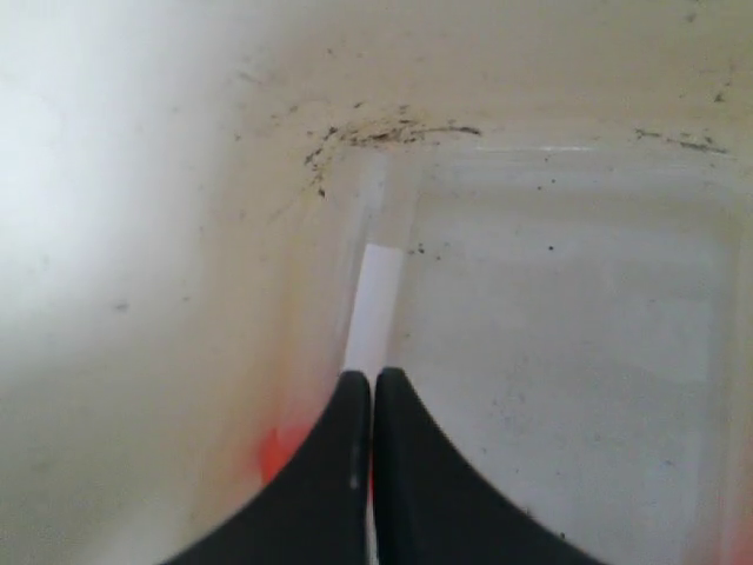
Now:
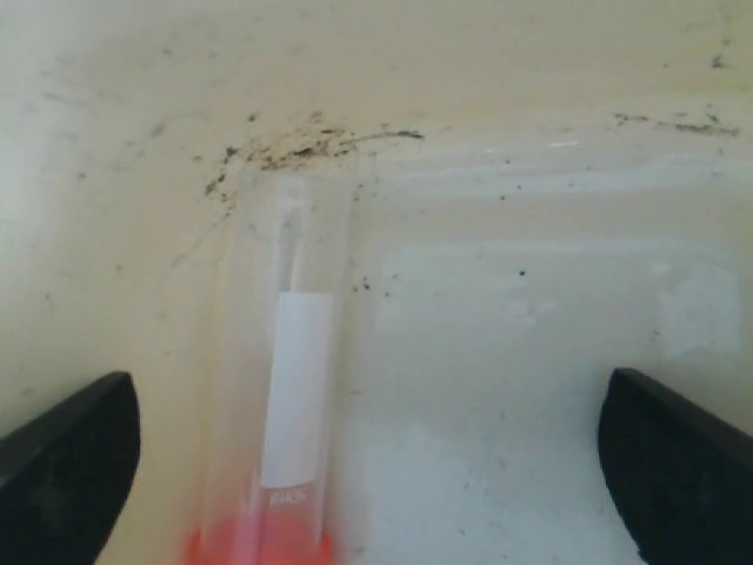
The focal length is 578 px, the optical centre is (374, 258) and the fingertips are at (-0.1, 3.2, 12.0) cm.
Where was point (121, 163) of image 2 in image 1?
[264, 130]
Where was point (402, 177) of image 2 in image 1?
[458, 164]
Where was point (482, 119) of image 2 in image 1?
[530, 124]
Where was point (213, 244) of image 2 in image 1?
[300, 205]
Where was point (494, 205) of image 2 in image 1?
[532, 193]
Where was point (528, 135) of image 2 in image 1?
[565, 141]
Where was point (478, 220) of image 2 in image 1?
[517, 204]
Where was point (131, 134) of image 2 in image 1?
[277, 109]
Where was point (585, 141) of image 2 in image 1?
[610, 148]
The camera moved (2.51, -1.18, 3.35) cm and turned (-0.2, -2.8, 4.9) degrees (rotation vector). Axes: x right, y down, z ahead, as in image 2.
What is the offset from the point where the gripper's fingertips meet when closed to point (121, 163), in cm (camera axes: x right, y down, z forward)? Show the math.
Same point in image 1: (264, 130)
Lens distortion: small
With the camera's turn undone = (264, 130) rotated by (0.2, 2.8, -4.9) degrees = (282, 138)
Parallax in x = 282 - 121 = 161 px
Pixels from centre = 282 - 374 = -92 px
Depth = (focal length * move right - pixels from centre * move ahead) / parallax = (578 * 2.51 - (-92) * 3.35) / 161 = (1450.78 - (-308.2)) / 161 = 1758.98 / 161 = 10.9 cm
Right of the camera = (x - centre x) * depth / focal length = (121 - 374) * 10.9 / 578 = -4.8 cm
Down from the camera = (y - centre y) * depth / focal length = (163 - 258) * 10.9 / 578 = -1.8 cm
From the fingertips = (right, down, depth) - fingertips = (-4.8, -1.8, 10.9) - (-0.1, 3.2, 12.0) = (-4.7, -5.0, -1.1) cm
Between the fingers? no
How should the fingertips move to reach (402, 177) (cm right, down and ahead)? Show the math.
Same point in image 1: (458, 164)
Lens distortion: small
With the camera's turn undone = (458, 164) rotated by (0.2, 2.8, -4.9) degrees = (479, 153)
Parallax in x = 479 - 402 = 77 px
Pixels from centre = 479 - 374 = 105 px
Depth = (focal length * move right - pixels from centre * move ahead) / parallax = (578 * 2.51 - 105 * 3.35) / 77 = (1450.78 - 351.75) / 77 = 1099.03 / 77 = 14.3 cm
Right of the camera = (x - centre x) * depth / focal length = (402 - 374) * 14.3 / 578 = 0.7 cm
Down from the camera = (y - centre y) * depth / focal length = (177 - 258) * 14.3 / 578 = -2.0 cm
From the fingertips = (right, down, depth) - fingertips = (0.7, -2.0, 14.3) - (-0.1, 3.2, 12.0) = (0.8, -5.2, 2.3) cm
Between the fingers? no
